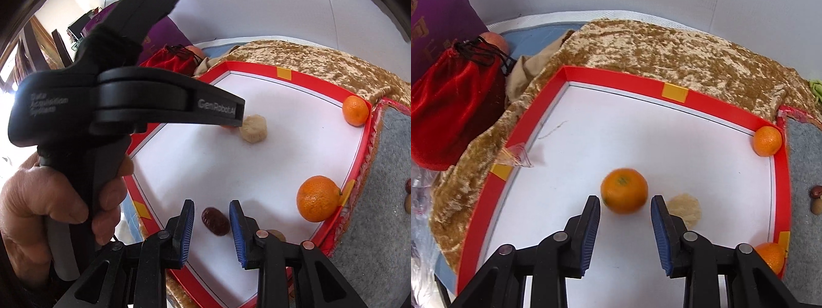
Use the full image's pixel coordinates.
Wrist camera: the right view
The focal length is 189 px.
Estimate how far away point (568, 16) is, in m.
0.271
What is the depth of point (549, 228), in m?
0.133
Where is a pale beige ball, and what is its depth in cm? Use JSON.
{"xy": [688, 210], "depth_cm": 12.9}
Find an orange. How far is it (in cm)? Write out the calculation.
Position in the image: (624, 190)
Opposite edges: (600, 191), (648, 191)
Size in pixels = 648 − 600 = 48 px
Actual size ≈ 3.3 cm
Depth = focal length × actual size ÷ size in pixels = 189 × 3.3 ÷ 48 = 13.0 cm
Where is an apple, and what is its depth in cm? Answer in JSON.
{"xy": [495, 40], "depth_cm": 21.1}
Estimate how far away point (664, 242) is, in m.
0.080
